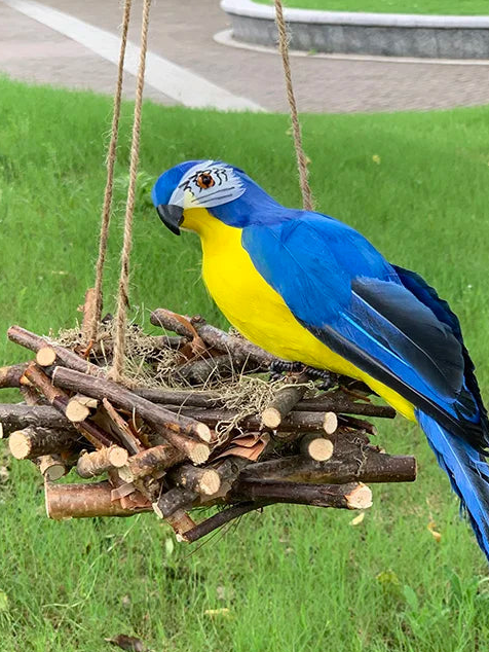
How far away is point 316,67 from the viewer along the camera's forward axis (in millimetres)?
15157

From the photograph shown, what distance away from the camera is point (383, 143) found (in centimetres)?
822

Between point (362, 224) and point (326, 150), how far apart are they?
6.15ft

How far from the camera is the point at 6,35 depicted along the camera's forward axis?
58.2 ft

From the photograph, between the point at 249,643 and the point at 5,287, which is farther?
the point at 5,287

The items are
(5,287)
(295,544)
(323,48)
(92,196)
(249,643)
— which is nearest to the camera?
(249,643)

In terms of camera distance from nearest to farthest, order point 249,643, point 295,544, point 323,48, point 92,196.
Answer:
1. point 249,643
2. point 295,544
3. point 92,196
4. point 323,48

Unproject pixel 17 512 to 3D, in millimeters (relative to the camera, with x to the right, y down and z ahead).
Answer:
(-822, 676, 3582)

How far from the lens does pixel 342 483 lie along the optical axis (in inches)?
78.4

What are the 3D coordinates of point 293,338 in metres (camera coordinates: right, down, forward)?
(0.10, 0.03, 2.02)

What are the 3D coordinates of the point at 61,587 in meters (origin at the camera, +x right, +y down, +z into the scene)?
(-0.61, 0.86, 3.25)

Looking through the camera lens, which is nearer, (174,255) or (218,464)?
(218,464)

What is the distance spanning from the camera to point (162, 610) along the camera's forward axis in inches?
124

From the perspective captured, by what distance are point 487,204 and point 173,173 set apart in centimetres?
508

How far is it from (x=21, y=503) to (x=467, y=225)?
146 inches

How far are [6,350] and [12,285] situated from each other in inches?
26.1

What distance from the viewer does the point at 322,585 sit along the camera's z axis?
321 cm

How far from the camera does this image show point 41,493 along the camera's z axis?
3714 mm

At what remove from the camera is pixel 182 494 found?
1856 millimetres

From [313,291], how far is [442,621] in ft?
5.11

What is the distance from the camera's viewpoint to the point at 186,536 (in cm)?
183

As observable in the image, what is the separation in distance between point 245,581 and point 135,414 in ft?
5.06

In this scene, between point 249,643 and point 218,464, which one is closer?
point 218,464
